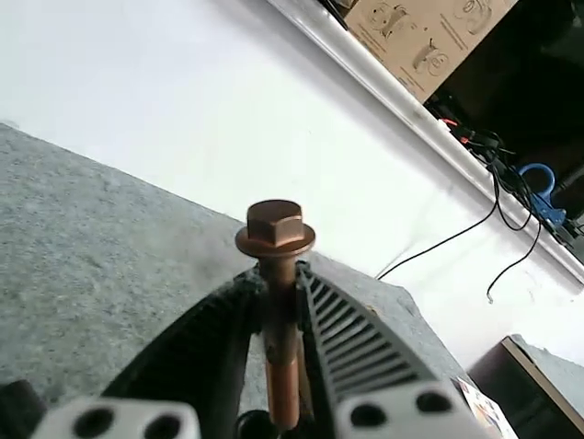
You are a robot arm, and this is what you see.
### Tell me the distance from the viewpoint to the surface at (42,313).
25.5 cm

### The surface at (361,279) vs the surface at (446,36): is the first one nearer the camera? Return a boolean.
false

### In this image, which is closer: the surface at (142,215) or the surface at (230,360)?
the surface at (230,360)

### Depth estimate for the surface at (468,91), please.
68.8 cm

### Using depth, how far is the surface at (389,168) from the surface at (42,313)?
47.3 cm

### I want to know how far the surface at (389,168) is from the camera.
60.1 cm

